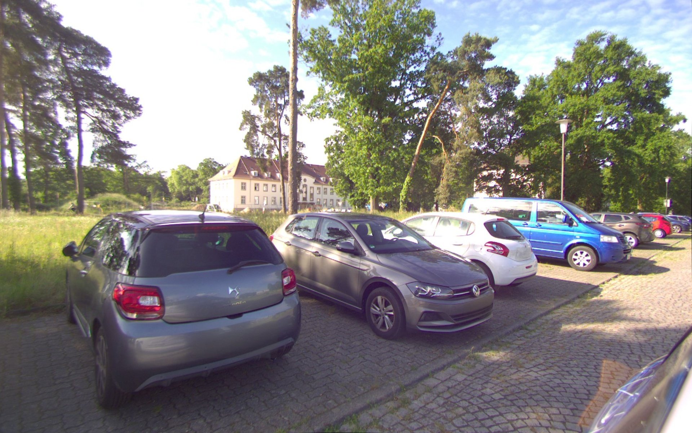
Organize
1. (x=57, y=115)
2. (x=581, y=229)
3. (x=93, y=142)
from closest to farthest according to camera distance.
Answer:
(x=581, y=229) → (x=57, y=115) → (x=93, y=142)

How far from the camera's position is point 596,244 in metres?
9.58

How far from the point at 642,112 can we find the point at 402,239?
5798 centimetres

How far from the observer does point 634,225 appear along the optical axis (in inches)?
631

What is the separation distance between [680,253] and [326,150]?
59.2 metres

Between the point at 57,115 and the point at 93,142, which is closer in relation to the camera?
the point at 57,115

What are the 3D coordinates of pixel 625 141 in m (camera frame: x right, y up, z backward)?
(37.95, 9.03, -47.76)

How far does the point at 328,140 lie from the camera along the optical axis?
72039 mm

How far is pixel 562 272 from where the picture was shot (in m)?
9.19

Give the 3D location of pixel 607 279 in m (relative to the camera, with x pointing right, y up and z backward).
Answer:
(6.23, -1.51, -8.37)

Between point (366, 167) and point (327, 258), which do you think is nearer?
point (327, 258)

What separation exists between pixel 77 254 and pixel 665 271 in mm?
13095

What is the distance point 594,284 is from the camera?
774 centimetres

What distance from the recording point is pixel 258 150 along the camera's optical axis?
52306mm

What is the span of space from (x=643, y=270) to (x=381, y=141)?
33.5 m

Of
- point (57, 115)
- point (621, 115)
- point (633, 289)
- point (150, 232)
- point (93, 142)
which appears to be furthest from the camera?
point (621, 115)

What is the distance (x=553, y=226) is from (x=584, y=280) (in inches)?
104

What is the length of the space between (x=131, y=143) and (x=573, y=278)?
4530cm

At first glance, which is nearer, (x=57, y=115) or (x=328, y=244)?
(x=328, y=244)

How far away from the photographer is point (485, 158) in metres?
45.0

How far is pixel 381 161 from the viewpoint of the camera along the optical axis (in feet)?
136

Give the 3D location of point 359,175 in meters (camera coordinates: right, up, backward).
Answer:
(2.28, 4.47, -44.83)

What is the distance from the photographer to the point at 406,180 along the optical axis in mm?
40844
